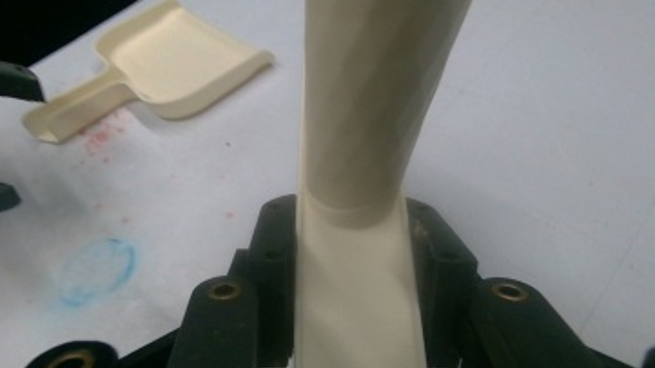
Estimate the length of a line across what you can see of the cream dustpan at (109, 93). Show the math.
Actual size ≈ 18.1 cm
Opposite edges: (35, 133), (224, 33)
Size in the image = √((224 − 35)² + (133 − 33)²) = 214 px
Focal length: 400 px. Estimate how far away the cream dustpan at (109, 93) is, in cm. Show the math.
Depth = focal length × actual size ÷ size in the image = 400 × 18.1 ÷ 214 = 33.8 cm
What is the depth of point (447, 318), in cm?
8.1
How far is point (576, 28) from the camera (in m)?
0.272
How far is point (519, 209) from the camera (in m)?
0.200
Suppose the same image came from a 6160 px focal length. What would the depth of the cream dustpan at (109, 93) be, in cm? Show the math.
Depth = focal length × actual size ÷ size in the image = 6160 × 18.1 ÷ 214 = 521.0 cm
